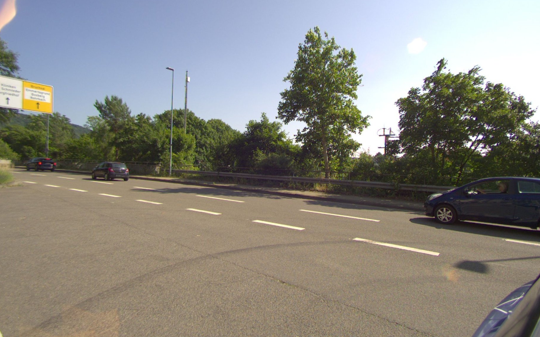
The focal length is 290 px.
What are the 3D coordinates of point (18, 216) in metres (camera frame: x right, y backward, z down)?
(-6.21, -7.23, 1.15)

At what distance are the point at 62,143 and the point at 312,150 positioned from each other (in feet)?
134

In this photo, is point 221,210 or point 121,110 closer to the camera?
point 221,210

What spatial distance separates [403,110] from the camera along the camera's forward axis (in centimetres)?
1628

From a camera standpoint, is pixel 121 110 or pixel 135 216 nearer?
pixel 135 216

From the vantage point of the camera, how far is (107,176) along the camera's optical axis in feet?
74.4

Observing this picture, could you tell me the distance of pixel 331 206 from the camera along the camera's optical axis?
11970 millimetres

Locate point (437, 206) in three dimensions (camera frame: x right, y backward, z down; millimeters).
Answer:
(5262, -9276, 1159)

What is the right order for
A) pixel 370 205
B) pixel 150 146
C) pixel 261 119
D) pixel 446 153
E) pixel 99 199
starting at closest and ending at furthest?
pixel 99 199
pixel 370 205
pixel 446 153
pixel 261 119
pixel 150 146

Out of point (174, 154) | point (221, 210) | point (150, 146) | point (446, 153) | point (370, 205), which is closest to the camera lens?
point (221, 210)

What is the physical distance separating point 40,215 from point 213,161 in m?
19.0

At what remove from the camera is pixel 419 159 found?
62.2 feet

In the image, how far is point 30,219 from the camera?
6939mm

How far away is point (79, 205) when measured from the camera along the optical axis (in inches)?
373

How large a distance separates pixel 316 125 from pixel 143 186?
11905 millimetres

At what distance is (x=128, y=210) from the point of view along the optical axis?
8.91 meters

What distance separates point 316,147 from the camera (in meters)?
22.4

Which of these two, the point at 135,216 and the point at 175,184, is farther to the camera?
the point at 175,184

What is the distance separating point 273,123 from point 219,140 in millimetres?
5257

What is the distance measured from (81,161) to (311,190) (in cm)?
3684

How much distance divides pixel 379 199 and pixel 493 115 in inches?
230

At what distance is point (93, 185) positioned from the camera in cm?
1781

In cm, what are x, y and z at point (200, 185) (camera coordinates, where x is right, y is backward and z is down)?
(-515, -2189, 118)
